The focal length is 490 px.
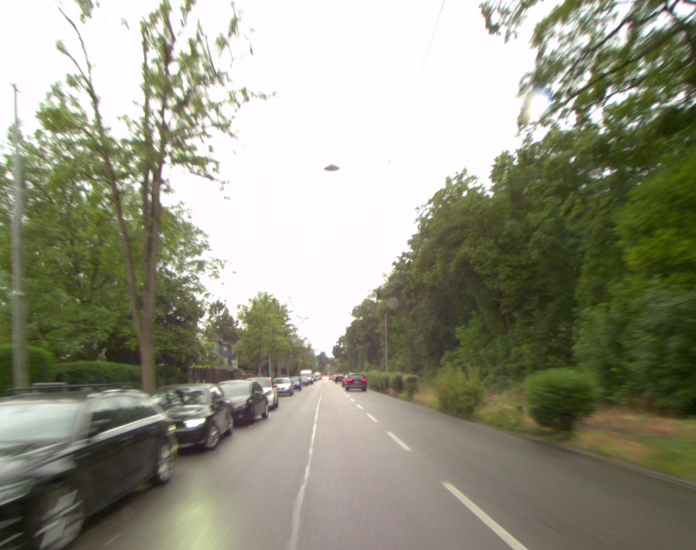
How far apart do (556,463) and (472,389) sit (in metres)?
5.91

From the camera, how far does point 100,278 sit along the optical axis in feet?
101

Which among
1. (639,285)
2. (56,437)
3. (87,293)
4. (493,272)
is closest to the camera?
(56,437)

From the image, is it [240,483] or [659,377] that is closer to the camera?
[240,483]

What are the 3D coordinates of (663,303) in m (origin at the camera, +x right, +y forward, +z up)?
(9.74, 16.09, -1.02)

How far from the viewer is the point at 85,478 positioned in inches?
179

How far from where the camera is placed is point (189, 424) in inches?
372

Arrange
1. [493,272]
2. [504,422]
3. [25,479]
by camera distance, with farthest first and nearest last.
[493,272] → [504,422] → [25,479]

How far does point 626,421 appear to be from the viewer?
15.3 metres

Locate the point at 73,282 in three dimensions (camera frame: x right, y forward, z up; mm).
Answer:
(-14408, 25527, -447)

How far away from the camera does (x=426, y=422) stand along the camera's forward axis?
15.4 m

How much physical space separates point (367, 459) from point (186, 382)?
23806mm

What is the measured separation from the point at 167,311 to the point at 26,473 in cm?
2673

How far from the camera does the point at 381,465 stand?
8.33 m

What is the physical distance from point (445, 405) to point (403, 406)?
4119 millimetres

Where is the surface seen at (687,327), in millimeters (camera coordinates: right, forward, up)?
(9755, 14839, -1629)

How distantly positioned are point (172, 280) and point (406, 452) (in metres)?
21.7

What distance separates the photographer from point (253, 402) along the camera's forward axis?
15504 millimetres

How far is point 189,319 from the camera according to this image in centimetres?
3123

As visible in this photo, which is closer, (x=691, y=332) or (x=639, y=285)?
(x=691, y=332)

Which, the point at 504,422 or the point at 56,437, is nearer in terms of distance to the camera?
the point at 56,437

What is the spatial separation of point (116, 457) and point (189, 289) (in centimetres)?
2336

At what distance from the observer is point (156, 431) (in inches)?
266
